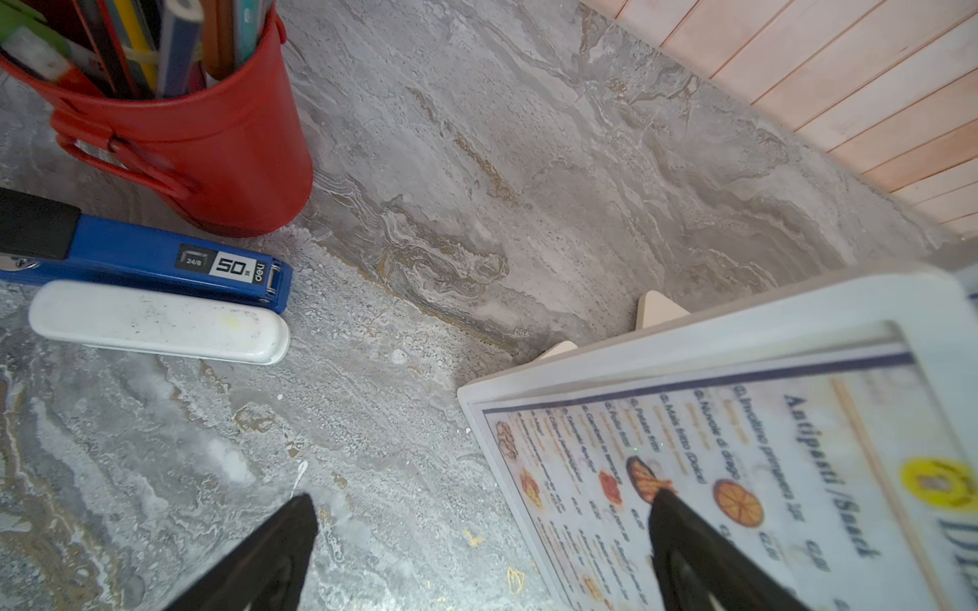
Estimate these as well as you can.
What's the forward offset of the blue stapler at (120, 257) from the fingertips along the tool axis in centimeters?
around 9.9 cm
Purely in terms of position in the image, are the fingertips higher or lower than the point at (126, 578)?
higher
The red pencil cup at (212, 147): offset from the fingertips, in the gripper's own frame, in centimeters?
left: 11.5 cm, up: 8.1 cm, forward: 10.0 cm
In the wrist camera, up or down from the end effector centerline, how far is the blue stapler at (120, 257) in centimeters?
up: 3.5 cm
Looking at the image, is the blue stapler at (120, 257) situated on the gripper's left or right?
left
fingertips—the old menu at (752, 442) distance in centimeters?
around 8.1 cm
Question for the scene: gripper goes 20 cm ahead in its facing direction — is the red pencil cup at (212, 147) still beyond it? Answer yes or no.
no
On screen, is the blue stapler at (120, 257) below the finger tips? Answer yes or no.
no
